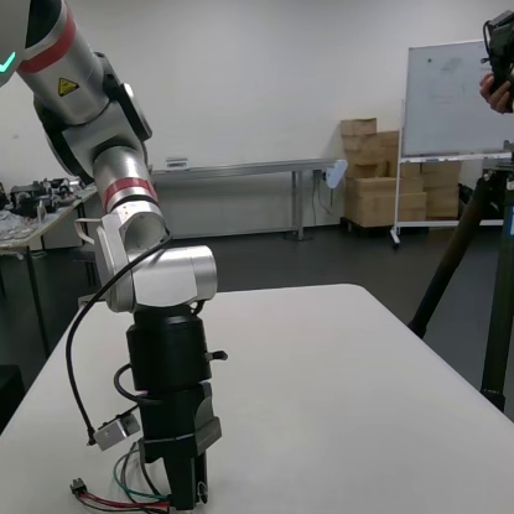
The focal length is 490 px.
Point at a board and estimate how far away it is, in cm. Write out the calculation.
Pixel: (442, 102)
Opposite edges: (453, 43), (458, 153)
Apparent size = √((458 - 453)² + (153 - 43)²) = 110 px
True size ≈ 91.7 cm
Distance = focal length × true size / apparent size = 490 × 91.7 / 110 = 408.5 cm
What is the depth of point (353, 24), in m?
4.882
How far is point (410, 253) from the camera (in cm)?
434.4
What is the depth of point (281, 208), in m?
5.428
